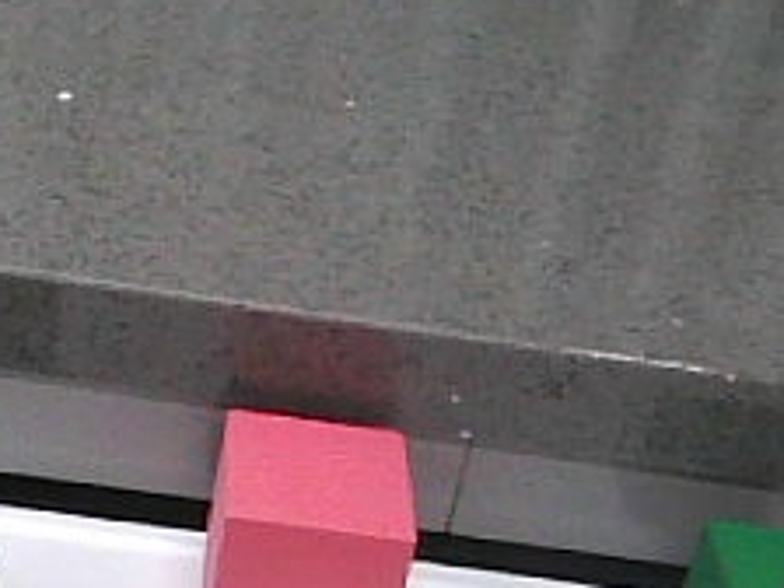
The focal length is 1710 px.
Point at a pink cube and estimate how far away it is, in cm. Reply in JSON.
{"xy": [313, 512], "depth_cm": 52.4}
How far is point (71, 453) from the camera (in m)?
0.60
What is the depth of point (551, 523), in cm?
60.1
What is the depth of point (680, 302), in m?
0.61
